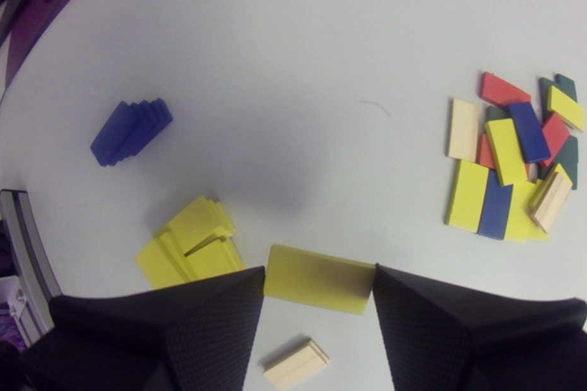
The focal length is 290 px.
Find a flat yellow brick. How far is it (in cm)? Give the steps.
Position in the image: (317, 289)
Edges: (266, 269), (370, 290)
Span in pixels = sqrt((370 - 266)^2 + (290 - 269)^2) = 106 px
Physical span ≈ 5.0 cm
Distance from the camera = focal length * physical span / span in pixels = 290 * 5.0 / 106 = 13.7 cm
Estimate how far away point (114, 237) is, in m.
0.179
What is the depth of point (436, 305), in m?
0.072
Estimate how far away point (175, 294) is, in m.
0.079
